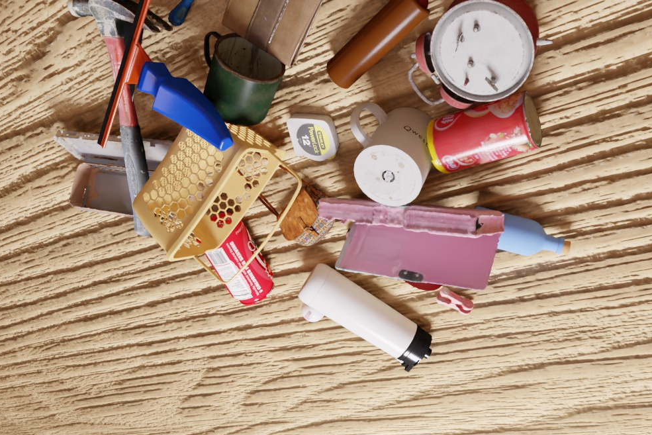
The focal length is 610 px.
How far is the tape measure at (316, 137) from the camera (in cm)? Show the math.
Edges: (289, 137), (338, 137)
Physical size ≈ 6.5 cm
Size in the image = 338 − 289 = 49 px
Distance from the camera = focal length × physical size / size in the image = 610 × 6.5 / 49 = 80.9 cm
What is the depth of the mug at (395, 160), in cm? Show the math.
Edges: (397, 108), (397, 206)
Physical size ≈ 11.9 cm
Size in the image = 206 − 108 = 98 px
Distance from the camera = focal length × physical size / size in the image = 610 × 11.9 / 98 = 74.1 cm
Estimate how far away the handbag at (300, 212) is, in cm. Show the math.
Edges: (258, 197), (332, 225)
Physical size ≈ 11.4 cm
Size in the image = √((332 − 258)² + (225 − 197)²) = 79 px
Distance from the camera = focal length × physical size / size in the image = 610 × 11.4 / 79 = 88.0 cm
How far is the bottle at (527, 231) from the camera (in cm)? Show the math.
Edges: (503, 230), (565, 245)
Physical size ≈ 8.3 cm
Size in the image = √((565 − 503)² + (245 − 230)²) = 64 px
Distance from the camera = focal length × physical size / size in the image = 610 × 8.3 / 64 = 79.1 cm
